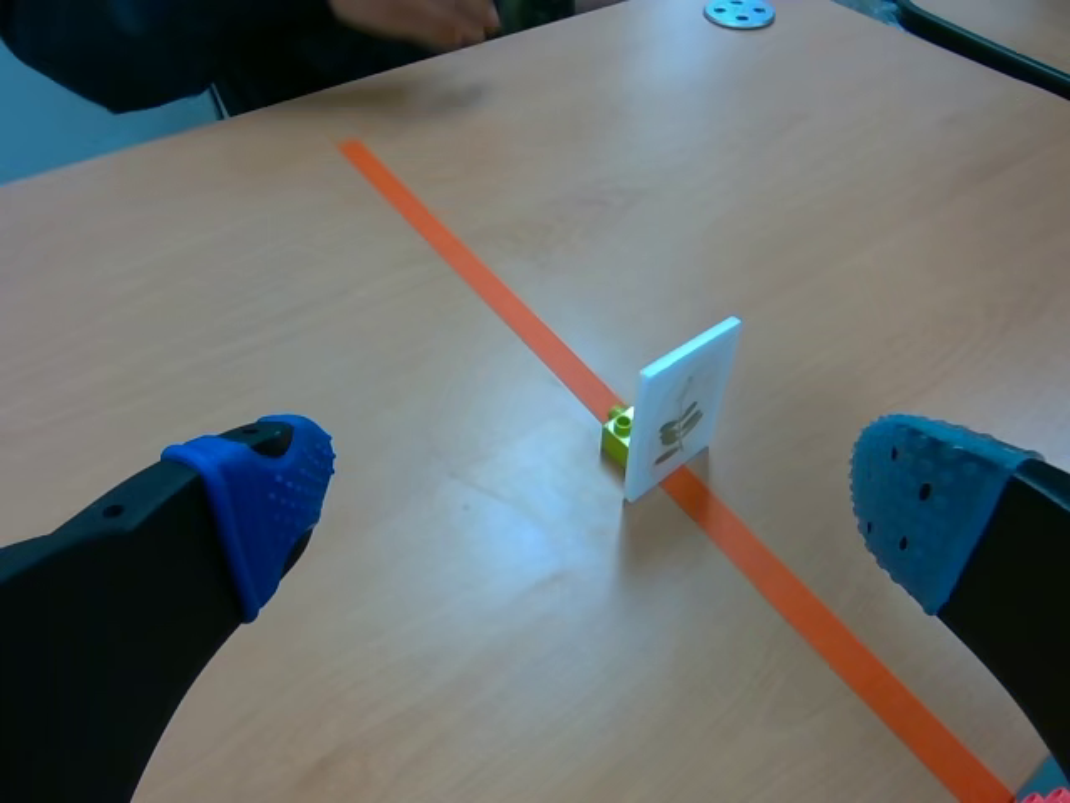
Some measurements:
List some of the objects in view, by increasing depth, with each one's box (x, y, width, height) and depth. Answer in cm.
1. orange tape strip: [341, 142, 672, 661]; 27.7 cm
2. white square card: [625, 316, 116, 186]; 30.1 cm
3. green toy block: [602, 407, 32, 61]; 34.2 cm

